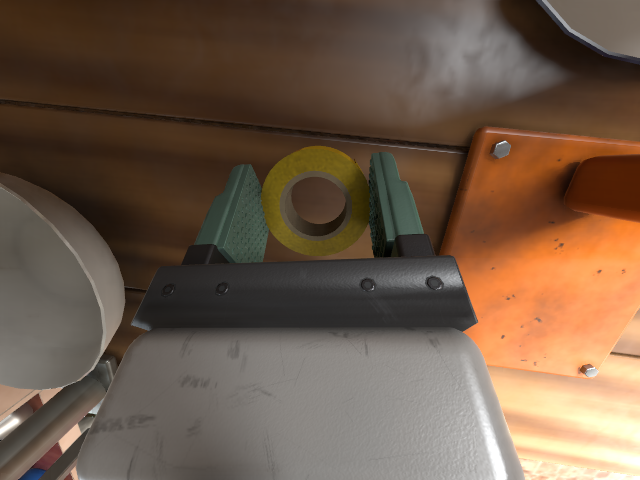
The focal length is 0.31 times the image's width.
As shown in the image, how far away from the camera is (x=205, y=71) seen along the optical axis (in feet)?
0.550

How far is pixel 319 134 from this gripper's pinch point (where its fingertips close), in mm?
82

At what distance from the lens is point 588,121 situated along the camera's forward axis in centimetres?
16.0

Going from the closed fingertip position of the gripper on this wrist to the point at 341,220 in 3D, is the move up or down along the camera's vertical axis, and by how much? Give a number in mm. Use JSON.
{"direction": "down", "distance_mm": 19}

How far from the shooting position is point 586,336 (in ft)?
0.652

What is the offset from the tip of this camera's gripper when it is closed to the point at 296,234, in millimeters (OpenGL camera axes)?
(-11, -27, -7)

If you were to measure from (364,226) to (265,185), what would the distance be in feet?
0.195

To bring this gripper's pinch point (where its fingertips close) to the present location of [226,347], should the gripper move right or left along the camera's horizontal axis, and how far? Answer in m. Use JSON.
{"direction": "left", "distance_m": 0.021}

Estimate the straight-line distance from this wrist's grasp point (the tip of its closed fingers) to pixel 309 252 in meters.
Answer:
0.040

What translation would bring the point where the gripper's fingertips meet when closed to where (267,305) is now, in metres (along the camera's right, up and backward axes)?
(-0.012, -0.048, 0.064)

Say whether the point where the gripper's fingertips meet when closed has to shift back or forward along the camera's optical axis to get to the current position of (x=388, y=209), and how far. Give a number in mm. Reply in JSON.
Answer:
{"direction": "back", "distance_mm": 41}

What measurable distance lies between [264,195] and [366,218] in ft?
0.191

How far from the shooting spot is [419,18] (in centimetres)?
14.9

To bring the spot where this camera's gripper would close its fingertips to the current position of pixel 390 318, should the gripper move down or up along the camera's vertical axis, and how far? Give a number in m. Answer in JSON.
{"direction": "down", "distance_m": 0.050}

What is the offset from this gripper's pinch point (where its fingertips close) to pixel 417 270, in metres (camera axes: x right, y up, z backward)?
(0.031, -0.039, 0.064)

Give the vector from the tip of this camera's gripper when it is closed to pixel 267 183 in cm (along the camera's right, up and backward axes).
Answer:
(-2.5, 0.0, 0.6)

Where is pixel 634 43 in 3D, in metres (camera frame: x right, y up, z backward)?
(0.187, 0.117, -0.134)

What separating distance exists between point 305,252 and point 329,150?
60 mm

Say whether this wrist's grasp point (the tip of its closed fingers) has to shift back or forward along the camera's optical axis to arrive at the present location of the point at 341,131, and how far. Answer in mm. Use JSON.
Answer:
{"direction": "forward", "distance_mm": 46}

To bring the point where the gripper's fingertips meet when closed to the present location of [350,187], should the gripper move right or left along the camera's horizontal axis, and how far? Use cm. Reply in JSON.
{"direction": "right", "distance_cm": 1.9}
